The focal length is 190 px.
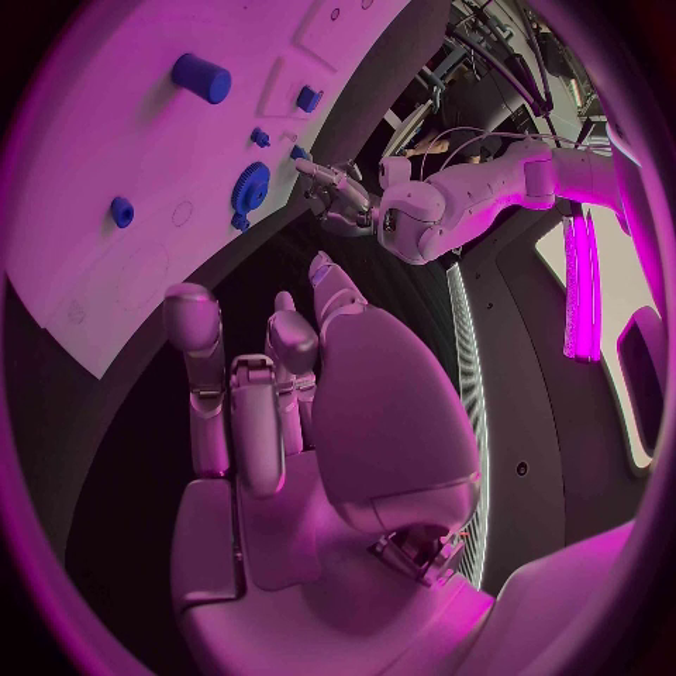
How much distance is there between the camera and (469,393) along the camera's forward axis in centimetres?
121.3

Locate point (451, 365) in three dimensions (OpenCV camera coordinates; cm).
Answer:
(99.5, 19.0, 140.0)

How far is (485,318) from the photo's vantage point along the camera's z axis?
1.445 meters

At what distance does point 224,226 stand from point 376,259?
1.090 m

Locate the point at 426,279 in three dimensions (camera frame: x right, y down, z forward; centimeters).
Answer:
(90.9, -44.9, 168.3)

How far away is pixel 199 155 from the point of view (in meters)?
0.106

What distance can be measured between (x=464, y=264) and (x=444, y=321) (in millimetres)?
1148

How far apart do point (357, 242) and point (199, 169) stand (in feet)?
3.479

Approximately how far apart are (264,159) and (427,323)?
1.415 m

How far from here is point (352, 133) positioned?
37.1 centimetres

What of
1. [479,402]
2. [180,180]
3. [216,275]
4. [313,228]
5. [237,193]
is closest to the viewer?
[180,180]

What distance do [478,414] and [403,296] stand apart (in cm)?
87.3

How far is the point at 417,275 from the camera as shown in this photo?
1.575m

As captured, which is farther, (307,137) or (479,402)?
(479,402)

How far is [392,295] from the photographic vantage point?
1140 millimetres

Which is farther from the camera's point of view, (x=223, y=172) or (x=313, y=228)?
(x=313, y=228)

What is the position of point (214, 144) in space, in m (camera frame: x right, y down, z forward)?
(-0.102, -0.134, 0.113)

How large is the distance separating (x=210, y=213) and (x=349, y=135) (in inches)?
15.65

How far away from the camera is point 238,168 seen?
164 mm

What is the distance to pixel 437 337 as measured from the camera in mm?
1387

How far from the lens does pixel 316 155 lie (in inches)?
12.47

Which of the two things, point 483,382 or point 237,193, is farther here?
point 483,382

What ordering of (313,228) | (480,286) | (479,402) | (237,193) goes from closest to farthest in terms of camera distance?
1. (237,193)
2. (313,228)
3. (479,402)
4. (480,286)
